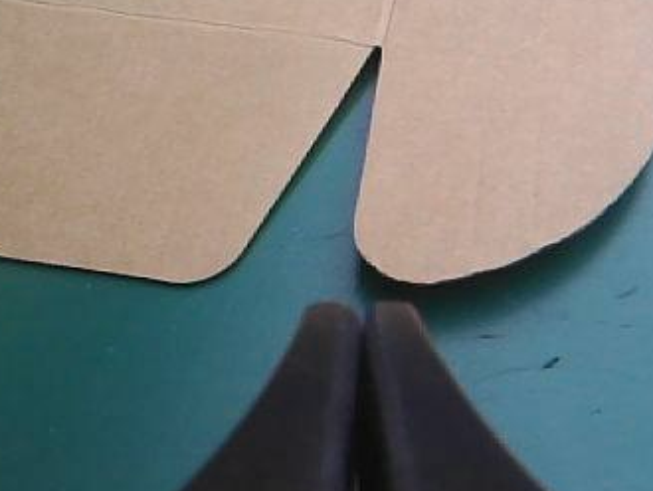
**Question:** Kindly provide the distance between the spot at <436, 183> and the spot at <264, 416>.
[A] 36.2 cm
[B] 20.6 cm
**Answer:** B

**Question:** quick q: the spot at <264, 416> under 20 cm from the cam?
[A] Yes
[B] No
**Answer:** A

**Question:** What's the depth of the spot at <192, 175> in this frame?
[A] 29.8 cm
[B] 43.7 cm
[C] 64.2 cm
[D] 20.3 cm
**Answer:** A

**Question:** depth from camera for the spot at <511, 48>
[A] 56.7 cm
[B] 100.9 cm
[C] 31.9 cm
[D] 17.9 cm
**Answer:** C

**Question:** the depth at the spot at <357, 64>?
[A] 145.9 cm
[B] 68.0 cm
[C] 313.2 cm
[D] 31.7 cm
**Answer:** D

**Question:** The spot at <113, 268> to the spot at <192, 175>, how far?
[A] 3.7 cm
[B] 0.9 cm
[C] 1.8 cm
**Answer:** A

